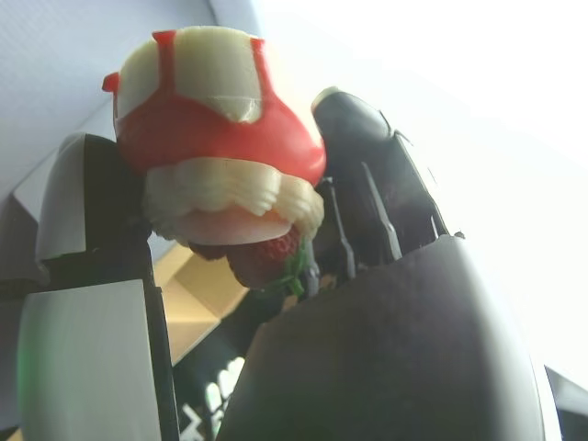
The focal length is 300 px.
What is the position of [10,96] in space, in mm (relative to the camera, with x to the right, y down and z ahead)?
(-230, -105, 221)

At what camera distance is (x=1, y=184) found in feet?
0.823

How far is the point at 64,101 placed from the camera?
25.5 centimetres

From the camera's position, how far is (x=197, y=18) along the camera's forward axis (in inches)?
12.21

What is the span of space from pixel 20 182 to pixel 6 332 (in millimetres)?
203

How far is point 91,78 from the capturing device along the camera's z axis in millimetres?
262

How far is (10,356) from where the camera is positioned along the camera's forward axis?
365mm

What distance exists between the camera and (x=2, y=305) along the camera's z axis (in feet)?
1.040

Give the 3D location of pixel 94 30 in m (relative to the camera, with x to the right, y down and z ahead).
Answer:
(-0.181, -0.167, 0.242)

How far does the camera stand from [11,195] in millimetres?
262

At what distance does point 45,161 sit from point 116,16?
141 millimetres

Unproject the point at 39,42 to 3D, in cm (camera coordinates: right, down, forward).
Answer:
(-20.5, -14.3, 21.7)

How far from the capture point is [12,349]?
363mm

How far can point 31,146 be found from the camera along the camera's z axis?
0.831ft
